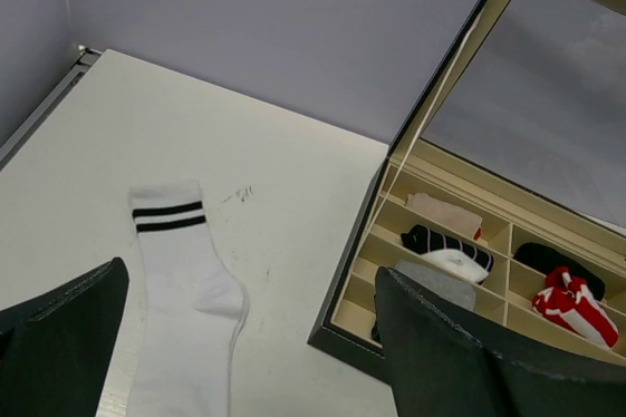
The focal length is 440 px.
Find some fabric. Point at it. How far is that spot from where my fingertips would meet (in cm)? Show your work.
Where the fingertips would meet: pixel (249, 274), depth: about 14.9 cm
Fabric: pixel (567, 303), depth: about 43.7 cm
Ahead = object depth - fingertip depth = 43.7 - 14.9 = 28.8 cm
Right of the fingertips: about 31.0 cm
Down from the fingertips: about 6.5 cm
Total distance = sqrt(ahead^2 + right^2 + down^2) = sqrt(28.8^2 + 31.0^2 + 6.5^2) = 42.8 cm
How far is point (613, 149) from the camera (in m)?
0.503
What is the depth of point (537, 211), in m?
0.528
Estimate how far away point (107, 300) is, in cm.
13.2
